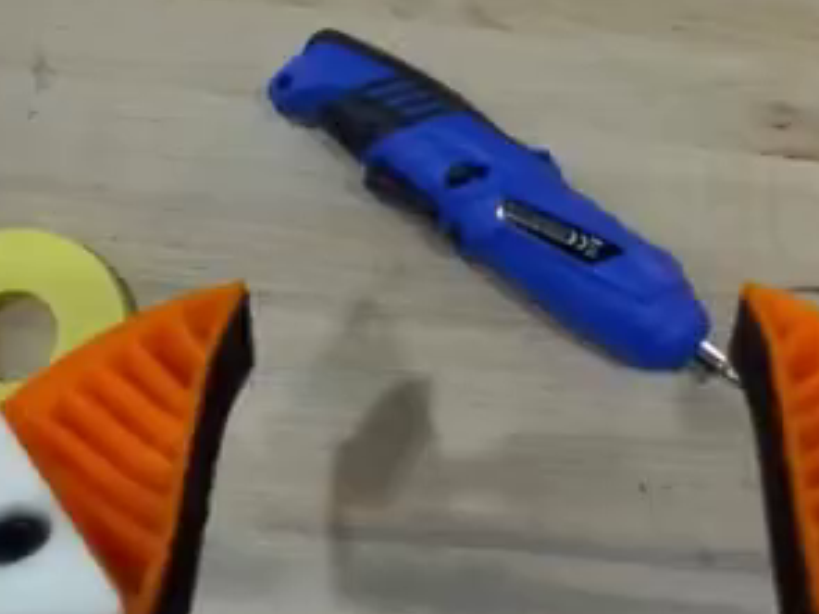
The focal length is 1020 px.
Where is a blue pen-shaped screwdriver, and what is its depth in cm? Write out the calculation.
Pixel: (492, 209)
Edge pixels: (474, 260), (548, 156)
Apparent size = √((548 - 474)² + (260 - 156)²) = 128 px
Physical size ≈ 5.2 cm
Depth = focal length · physical size / apparent size = 1020 · 5.2 / 128 = 41.4 cm
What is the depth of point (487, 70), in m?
0.460
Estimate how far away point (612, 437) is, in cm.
42.8
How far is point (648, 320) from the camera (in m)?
0.397
